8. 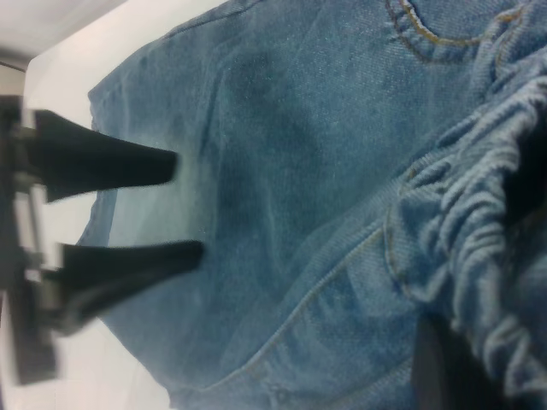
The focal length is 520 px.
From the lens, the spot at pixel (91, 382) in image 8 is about 507 millimeters away.
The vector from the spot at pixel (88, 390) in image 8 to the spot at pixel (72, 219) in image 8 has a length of 190 millimeters.
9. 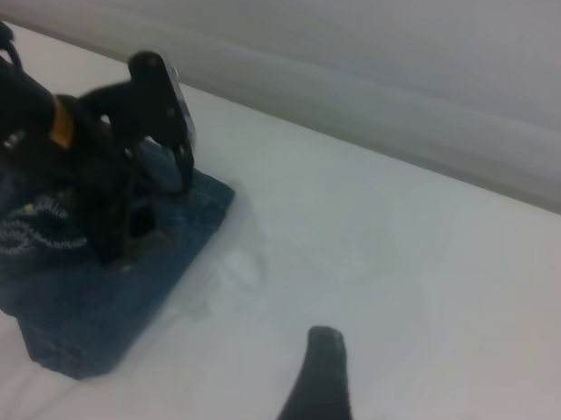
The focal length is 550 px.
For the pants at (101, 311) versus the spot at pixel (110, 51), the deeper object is the spot at pixel (110, 51).
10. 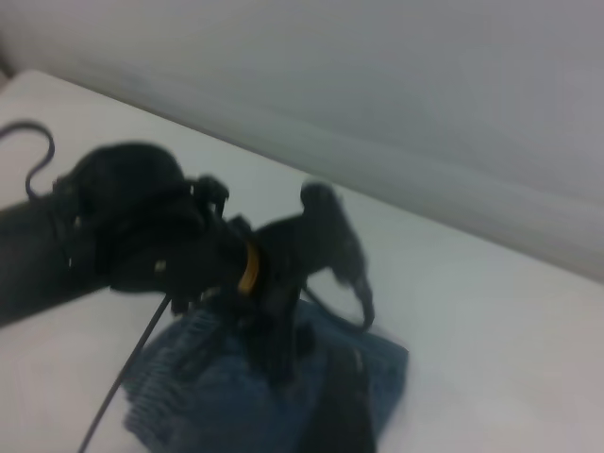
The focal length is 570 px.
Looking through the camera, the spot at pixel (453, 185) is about 769 millimeters away.
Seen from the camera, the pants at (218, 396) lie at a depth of 627 millimeters.
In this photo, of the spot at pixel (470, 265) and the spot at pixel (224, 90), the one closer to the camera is the spot at pixel (470, 265).
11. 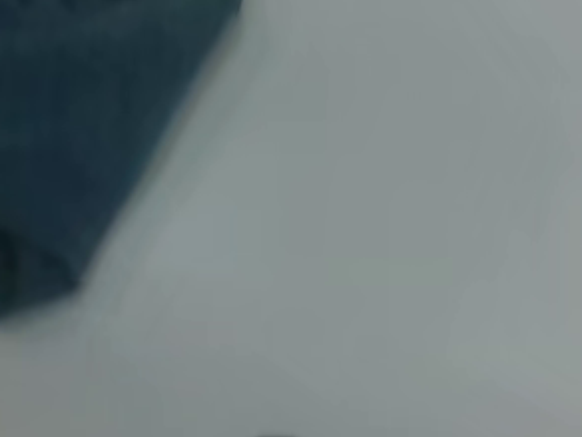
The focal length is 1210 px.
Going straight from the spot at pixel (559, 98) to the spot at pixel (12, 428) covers 318 millimeters.
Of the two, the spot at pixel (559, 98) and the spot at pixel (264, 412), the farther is the spot at pixel (559, 98).
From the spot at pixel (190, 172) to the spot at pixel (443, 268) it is 124 millimeters.
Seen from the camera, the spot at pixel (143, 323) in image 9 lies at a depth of 572 millimeters.
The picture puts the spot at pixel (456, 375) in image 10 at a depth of 631 millimeters.
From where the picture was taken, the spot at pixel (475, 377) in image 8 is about 97 millimeters away.
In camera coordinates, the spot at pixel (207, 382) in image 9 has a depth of 556 millimeters.
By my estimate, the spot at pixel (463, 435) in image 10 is 599 millimeters from the camera.
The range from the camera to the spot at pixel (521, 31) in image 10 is 533 millimeters.
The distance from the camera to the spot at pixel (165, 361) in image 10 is 658 millimeters.
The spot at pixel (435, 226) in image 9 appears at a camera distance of 617 millimeters.
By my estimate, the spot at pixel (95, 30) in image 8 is 593 millimeters from the camera.
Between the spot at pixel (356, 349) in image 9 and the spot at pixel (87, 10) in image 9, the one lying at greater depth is the spot at pixel (87, 10) in image 9.
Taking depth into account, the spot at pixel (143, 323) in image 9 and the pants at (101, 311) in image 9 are 43 millimeters apart.
